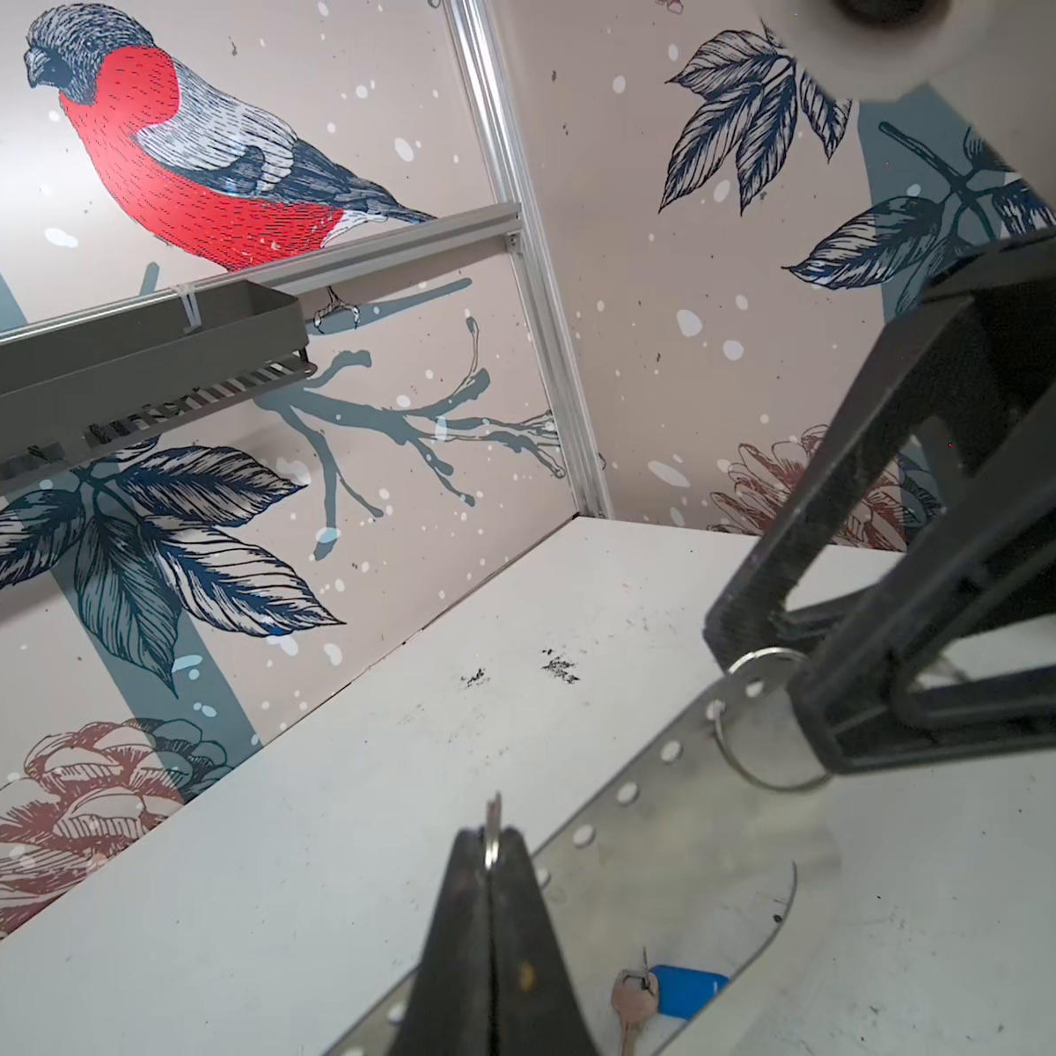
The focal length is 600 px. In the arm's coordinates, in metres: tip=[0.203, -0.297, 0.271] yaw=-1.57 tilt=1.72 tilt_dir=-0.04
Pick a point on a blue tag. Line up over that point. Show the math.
Blue tag: pixel (679, 993)
Where the gripper would land: below the image
Offset right in the image ≈ 0.030 m
Offset up in the image ≈ 0.146 m
Image right, in the arm's axes = (cos(yaw), sin(yaw)) = (cos(-1.57), sin(-1.57)) = (0.001, -1.000)
Image up, in the arm's axes = (-sin(yaw), cos(yaw)) = (1.000, 0.001)
Move = offset right × image right + offset up × image up = 0.030 × (0.001, -1.000) + 0.146 × (1.000, 0.001) = (0.146, -0.030) m
New position = tip + move = (0.203, -0.297) + (0.146, -0.030) = (0.349, -0.327) m
Length of the move = √(0.146² + (-0.030)²) = 0.149 m
Lined up to begin with (within 0.02 m)? 0.149 ≥ 0.02, so no
